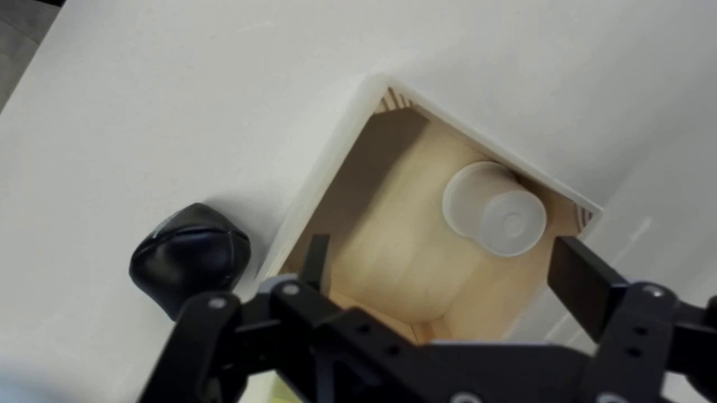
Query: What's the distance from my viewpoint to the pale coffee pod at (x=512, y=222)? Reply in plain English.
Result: Somewhere near 21.6 cm.
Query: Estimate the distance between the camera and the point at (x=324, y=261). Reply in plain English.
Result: 13.5 cm.
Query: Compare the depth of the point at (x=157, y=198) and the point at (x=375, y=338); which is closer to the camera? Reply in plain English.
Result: The point at (x=375, y=338) is closest.
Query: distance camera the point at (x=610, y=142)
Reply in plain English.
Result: Somewhere near 26.5 cm.
